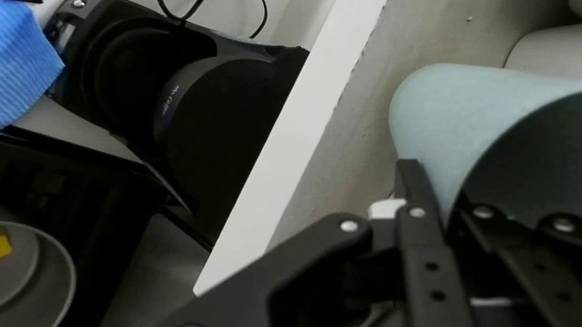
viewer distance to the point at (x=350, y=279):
4.8 inches
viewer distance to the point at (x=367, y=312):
5.0 inches
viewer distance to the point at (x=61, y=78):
24.1 inches
